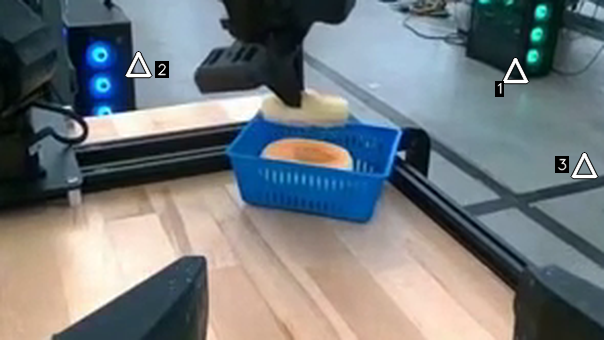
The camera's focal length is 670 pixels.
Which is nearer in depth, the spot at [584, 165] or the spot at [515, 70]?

The spot at [584, 165] sits closer.

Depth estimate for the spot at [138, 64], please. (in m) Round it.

Estimated at 3.3 m.

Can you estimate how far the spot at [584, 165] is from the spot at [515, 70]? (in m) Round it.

That's roughly 1.0 m.

